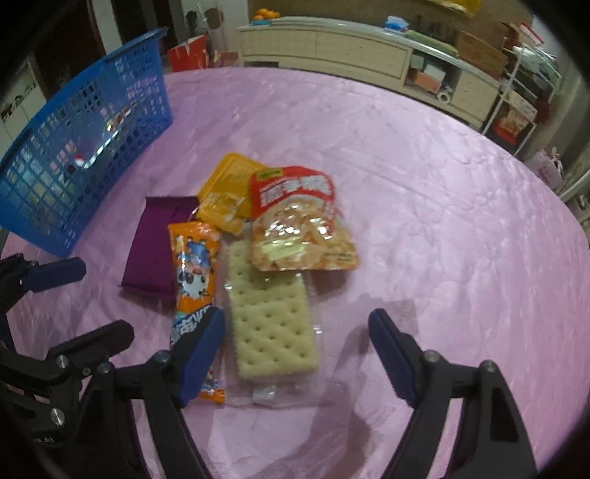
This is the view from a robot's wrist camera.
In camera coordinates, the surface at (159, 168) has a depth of 165 millimetres.
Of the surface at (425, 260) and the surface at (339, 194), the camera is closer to the surface at (425, 260).
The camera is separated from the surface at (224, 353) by 106 millimetres.
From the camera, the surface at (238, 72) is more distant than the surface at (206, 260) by 138 millimetres.
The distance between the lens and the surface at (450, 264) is 128 millimetres.
